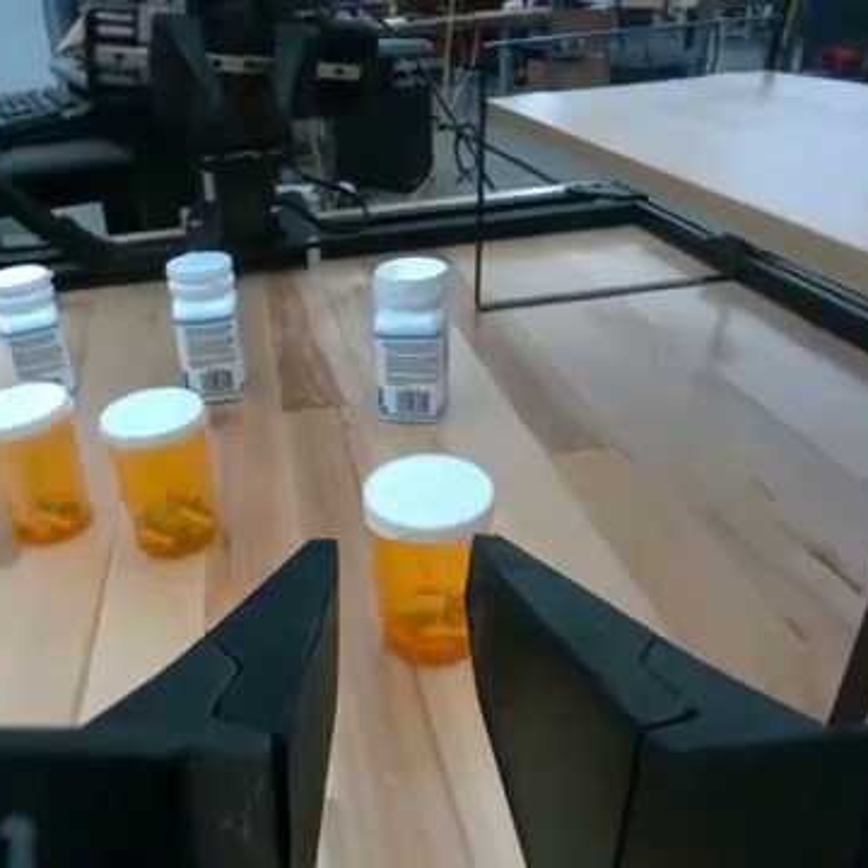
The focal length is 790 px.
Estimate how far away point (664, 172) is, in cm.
30.2
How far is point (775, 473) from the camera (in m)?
0.374
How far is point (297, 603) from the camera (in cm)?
8.3
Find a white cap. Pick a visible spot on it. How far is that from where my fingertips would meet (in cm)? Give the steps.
Where the fingertips would meet: at (408, 573), depth: about 10.9 cm
White cap: at (425, 490), depth: about 27.0 cm
Ahead = object depth - fingertip depth = 27.0 - 10.9 = 16.1 cm
Right of the fingertips: about 2.1 cm
Down from the fingertips: about -0.1 cm
Total distance = sqrt(ahead^2 + right^2 + down^2) = sqrt(16.1^2 + 2.1^2 + (-0.1)^2) = 16.2 cm
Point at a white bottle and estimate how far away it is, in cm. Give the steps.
Position in the image: (201, 273)
Opposite edges: (197, 251), (216, 402)
Apparent span = sqrt((216 - 197)^2 + (402 - 251)^2) = 152 px
True span: about 9.2 cm
Distance = focal length * true span / apparent span = 790 * 9.2 / 152 = 47.8 cm
